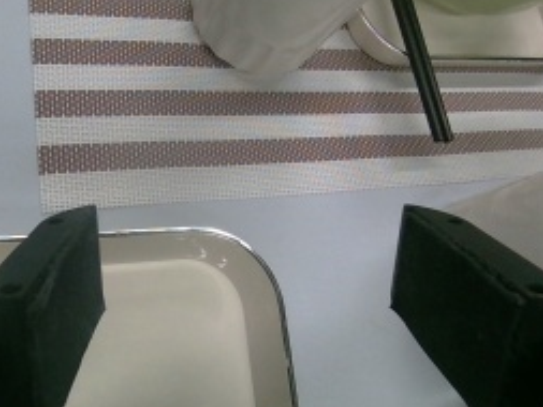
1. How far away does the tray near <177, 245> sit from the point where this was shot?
I'd say 16.2 cm.
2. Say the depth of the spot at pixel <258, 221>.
Estimated at 19.6 cm.
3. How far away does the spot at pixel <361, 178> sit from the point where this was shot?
Roughly 22.2 cm from the viewpoint.
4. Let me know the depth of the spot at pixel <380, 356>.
About 20.5 cm from the camera.
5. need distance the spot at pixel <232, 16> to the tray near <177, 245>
Roughly 8.8 cm in a straight line.
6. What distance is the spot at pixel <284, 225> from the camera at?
It's roughly 20.0 cm from the lens.
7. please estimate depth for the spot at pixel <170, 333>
Approximately 16.6 cm.
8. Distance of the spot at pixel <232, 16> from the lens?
About 17.5 cm from the camera.
